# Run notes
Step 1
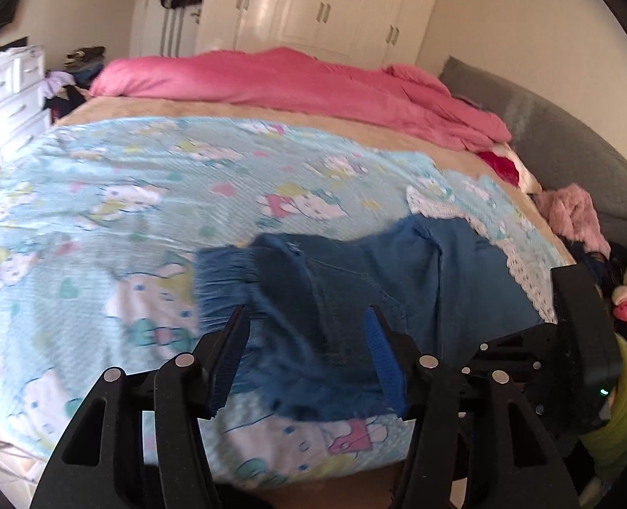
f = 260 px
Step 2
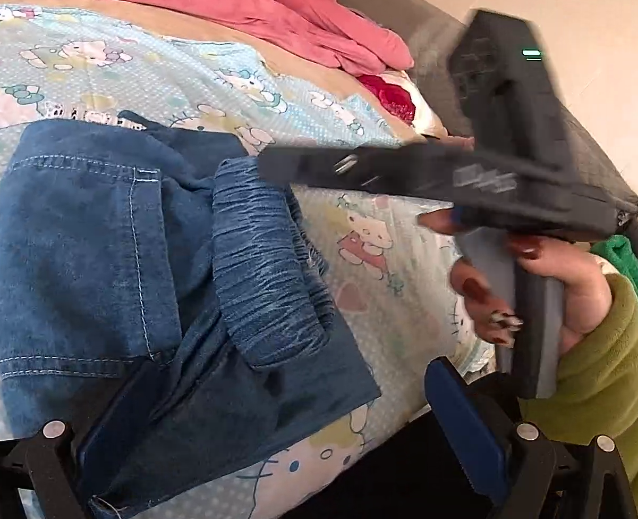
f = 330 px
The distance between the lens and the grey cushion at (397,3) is 55.2 inches.
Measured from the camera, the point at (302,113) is 17.4 inches away.
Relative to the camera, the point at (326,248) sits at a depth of 10.0 inches.
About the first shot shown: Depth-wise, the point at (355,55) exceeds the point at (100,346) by 78.1 inches.
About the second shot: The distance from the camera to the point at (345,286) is 9.4 inches.
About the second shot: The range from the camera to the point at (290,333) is 5.4 inches.
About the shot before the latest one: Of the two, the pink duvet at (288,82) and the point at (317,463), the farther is the pink duvet at (288,82).
